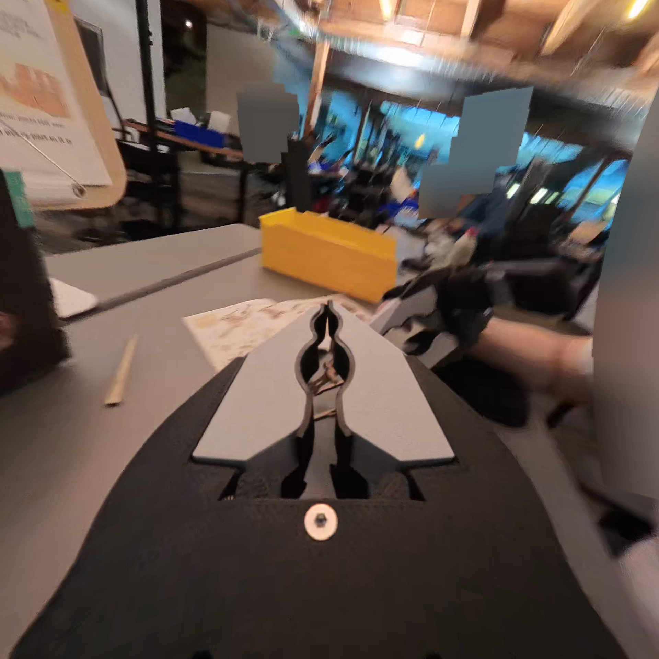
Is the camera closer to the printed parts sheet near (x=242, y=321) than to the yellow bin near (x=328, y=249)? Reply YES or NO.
YES

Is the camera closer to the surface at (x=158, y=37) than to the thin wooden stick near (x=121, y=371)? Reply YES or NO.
NO

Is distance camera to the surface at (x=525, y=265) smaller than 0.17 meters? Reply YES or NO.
NO

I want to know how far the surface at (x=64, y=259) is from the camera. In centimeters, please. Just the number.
42.6

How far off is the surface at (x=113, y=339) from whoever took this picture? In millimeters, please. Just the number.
310

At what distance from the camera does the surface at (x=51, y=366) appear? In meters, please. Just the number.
0.254

